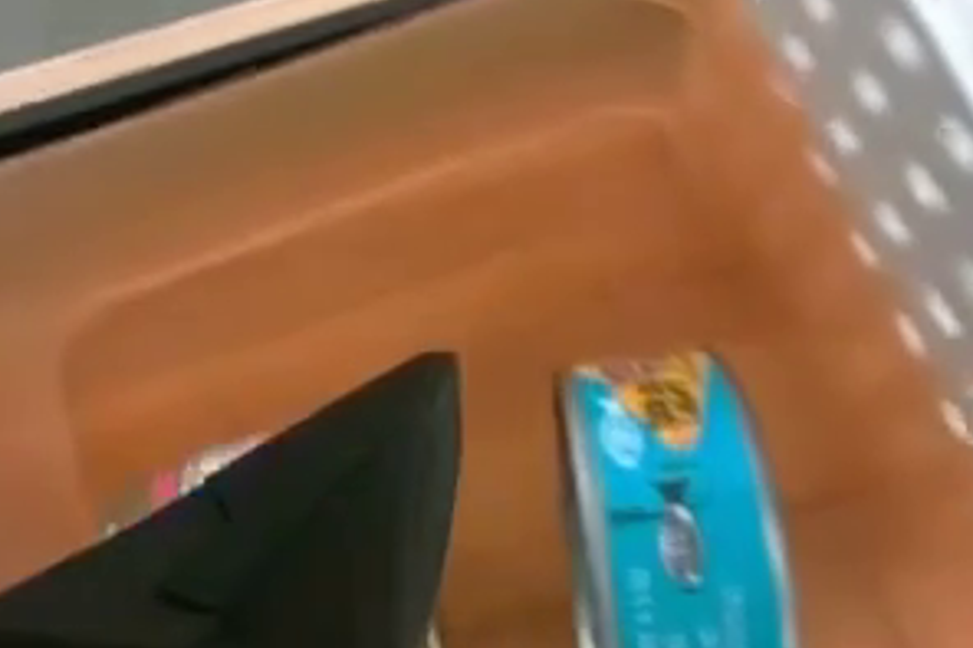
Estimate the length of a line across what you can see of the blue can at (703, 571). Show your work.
Real size: about 3.5 cm
Edge pixels: (575, 586), (784, 562)
Size in the image = sqrt((784 - 575)^2 + (586 - 562)^2) = 210 px
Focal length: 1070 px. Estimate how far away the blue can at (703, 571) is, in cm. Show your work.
Depth = focal length * real size / size in the image = 1070 * 3.5 / 210 = 17.8 cm
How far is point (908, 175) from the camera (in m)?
0.193
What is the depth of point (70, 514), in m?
0.249
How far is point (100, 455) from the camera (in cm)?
25.6
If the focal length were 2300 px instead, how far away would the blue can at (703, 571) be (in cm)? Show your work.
Depth = focal length * real size / size in the image = 2300 * 3.5 / 210 = 38.3 cm
